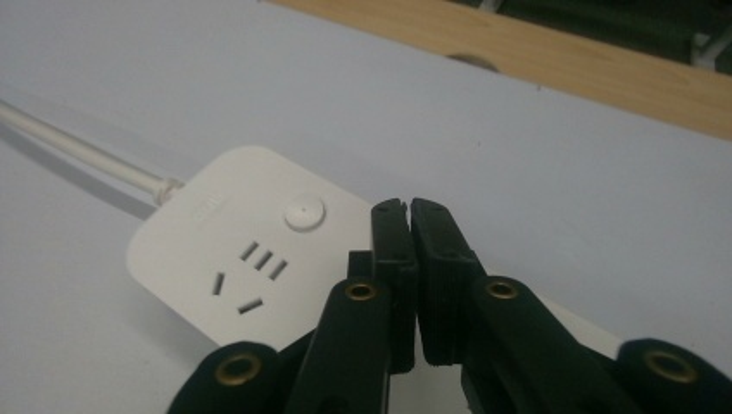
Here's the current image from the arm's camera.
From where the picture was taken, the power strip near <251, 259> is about 13 cm away.
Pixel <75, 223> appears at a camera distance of 17 cm.
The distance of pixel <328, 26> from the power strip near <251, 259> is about 19 cm.
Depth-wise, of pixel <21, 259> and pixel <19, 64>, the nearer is pixel <21, 259>.
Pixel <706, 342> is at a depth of 15 cm.
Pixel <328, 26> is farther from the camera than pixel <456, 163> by 6 cm.
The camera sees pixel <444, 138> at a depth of 20 cm.
